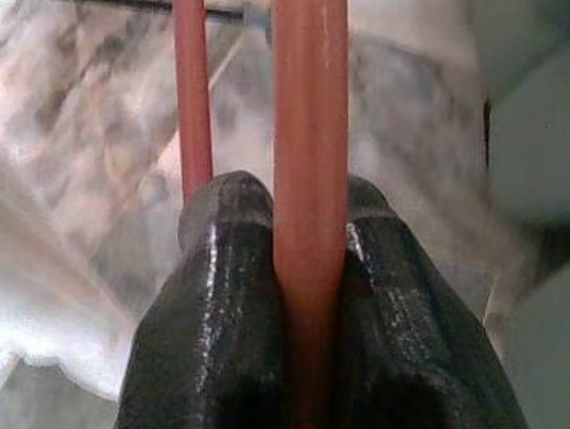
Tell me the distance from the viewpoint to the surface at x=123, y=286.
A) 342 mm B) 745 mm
B

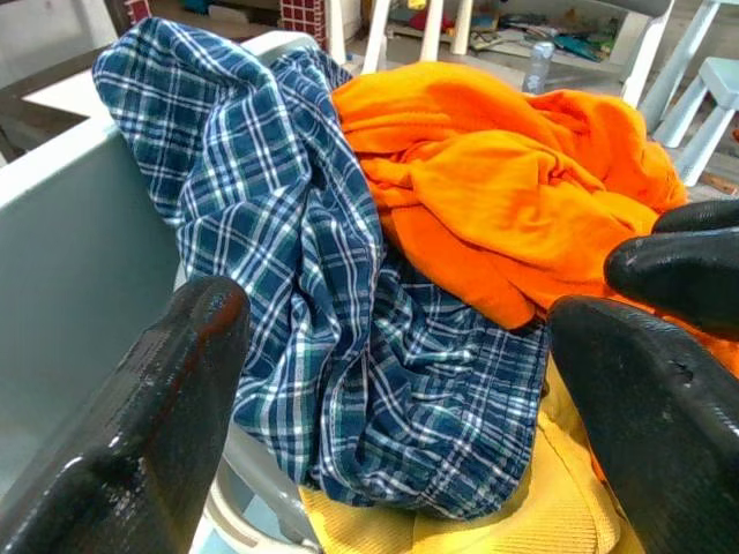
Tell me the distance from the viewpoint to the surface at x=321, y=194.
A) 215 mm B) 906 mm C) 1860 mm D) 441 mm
A

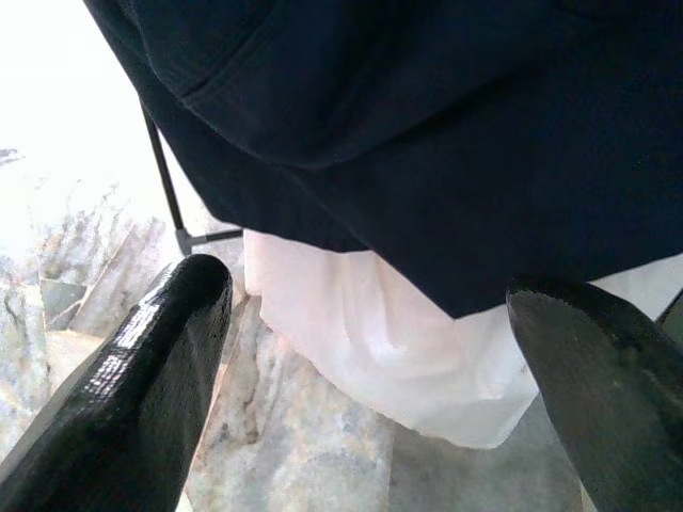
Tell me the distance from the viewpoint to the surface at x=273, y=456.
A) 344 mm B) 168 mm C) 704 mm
C

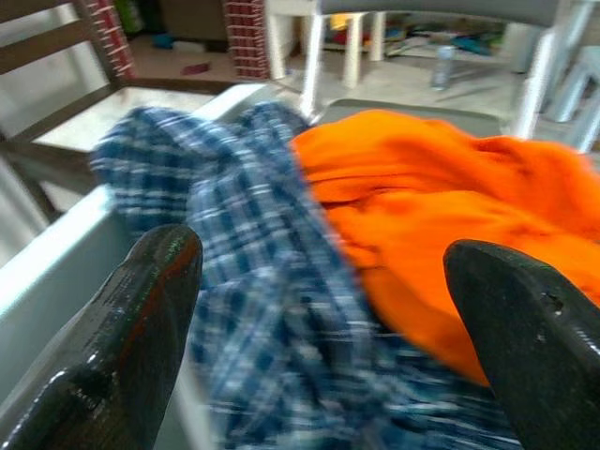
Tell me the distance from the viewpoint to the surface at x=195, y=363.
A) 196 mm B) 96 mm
A

